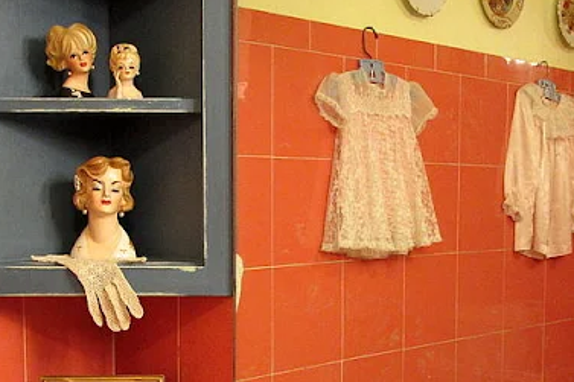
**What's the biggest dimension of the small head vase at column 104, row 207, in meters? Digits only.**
0.14

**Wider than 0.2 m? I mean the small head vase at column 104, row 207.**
no

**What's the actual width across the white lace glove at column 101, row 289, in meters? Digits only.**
0.07

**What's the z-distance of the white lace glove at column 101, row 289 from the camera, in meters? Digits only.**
2.24

